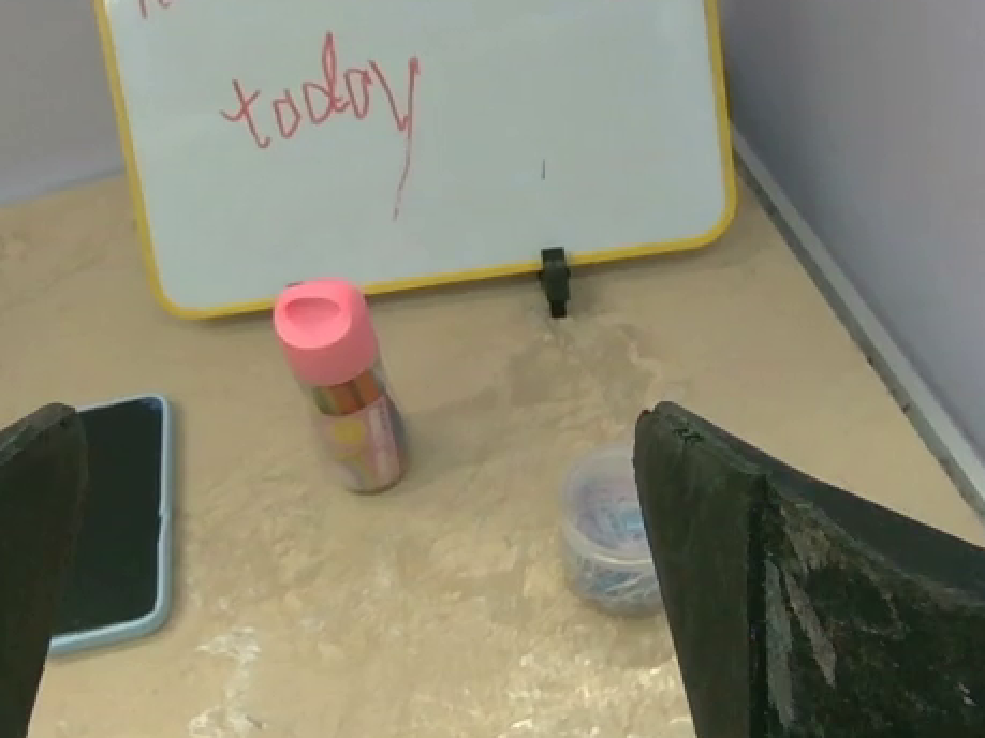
Prompt: Sideways adjustment for the phone at pixel 114,591?
Response: left: 126 millimeters

Prompt: how much further forward from the fingertips to the phone at pixel 114,591
Response: 106 millimeters

